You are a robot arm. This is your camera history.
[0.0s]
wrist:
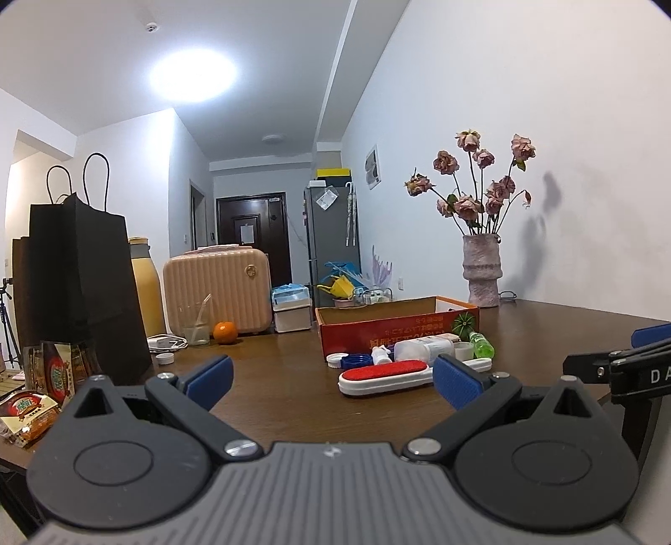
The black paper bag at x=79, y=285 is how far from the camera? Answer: 0.34 m
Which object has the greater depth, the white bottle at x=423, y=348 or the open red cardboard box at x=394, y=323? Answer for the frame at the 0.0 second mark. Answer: The open red cardboard box
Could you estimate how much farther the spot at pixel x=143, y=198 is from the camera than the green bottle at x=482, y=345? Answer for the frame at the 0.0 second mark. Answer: 2.19 m
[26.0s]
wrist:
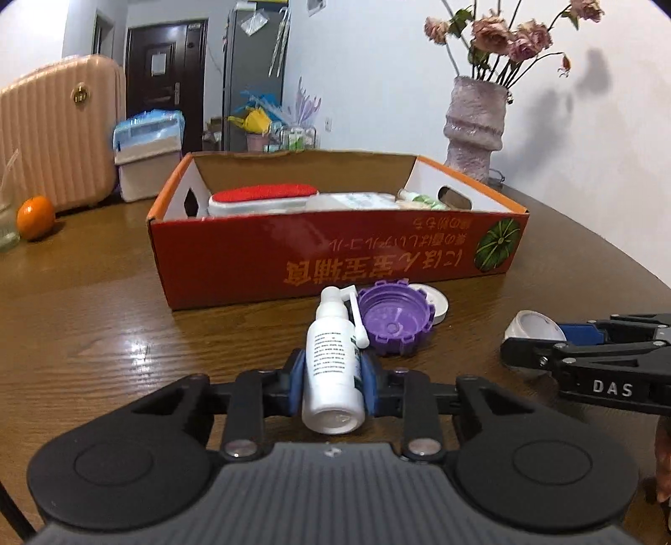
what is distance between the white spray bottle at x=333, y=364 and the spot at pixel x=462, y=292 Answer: 0.17 m
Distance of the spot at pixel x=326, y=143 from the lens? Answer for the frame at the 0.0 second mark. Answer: 4.04 m
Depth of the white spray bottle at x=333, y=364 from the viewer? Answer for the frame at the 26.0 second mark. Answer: 0.14 m
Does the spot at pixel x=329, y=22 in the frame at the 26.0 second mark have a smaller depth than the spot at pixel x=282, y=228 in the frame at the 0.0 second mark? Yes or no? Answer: Yes
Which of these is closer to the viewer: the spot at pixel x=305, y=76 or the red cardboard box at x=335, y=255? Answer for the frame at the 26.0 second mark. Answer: The red cardboard box at x=335, y=255
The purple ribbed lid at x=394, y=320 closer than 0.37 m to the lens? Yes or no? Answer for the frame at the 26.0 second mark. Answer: Yes
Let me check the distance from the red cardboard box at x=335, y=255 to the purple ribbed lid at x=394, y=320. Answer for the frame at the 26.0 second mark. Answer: 0.06 m
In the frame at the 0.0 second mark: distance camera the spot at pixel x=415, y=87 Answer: 1.64 m
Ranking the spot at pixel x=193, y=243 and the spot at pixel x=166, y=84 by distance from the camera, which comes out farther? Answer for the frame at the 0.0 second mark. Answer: The spot at pixel x=193, y=243
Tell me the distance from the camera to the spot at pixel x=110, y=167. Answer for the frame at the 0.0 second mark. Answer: 2.58 m
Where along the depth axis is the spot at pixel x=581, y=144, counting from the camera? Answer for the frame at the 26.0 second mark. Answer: 0.50 m
